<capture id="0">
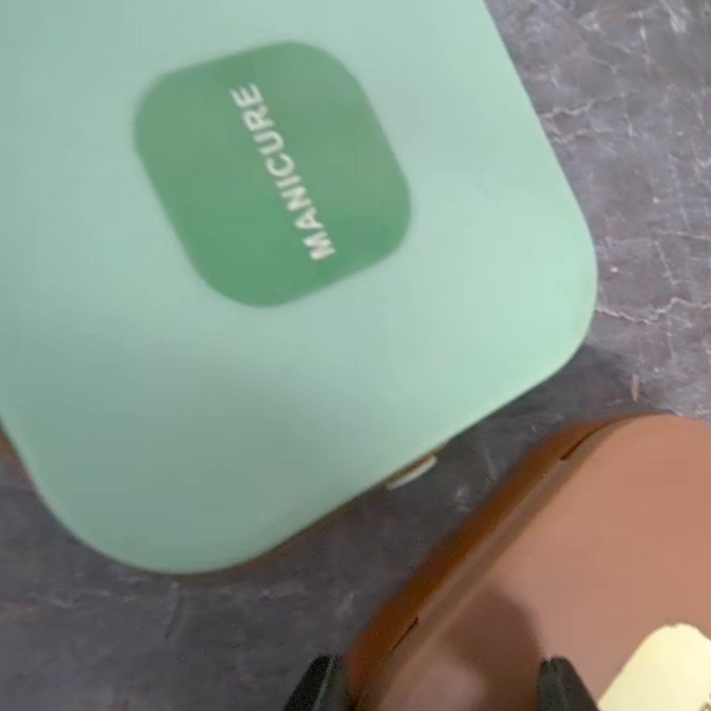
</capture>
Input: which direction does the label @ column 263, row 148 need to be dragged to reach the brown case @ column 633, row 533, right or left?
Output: Right
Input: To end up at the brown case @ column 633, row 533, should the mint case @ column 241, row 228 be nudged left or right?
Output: Right
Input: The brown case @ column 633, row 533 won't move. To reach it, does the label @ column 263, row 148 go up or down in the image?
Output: Down
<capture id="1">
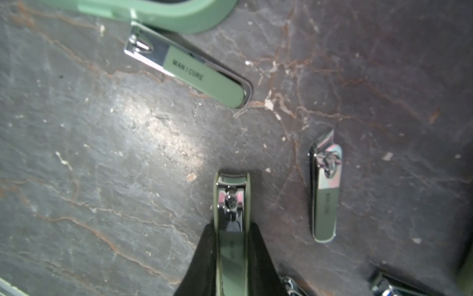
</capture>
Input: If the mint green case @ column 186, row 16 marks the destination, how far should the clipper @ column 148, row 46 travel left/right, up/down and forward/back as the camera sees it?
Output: 1.9 cm right, 0.7 cm up, 0.8 cm back
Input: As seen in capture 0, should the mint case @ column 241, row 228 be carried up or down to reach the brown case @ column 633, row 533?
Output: Down
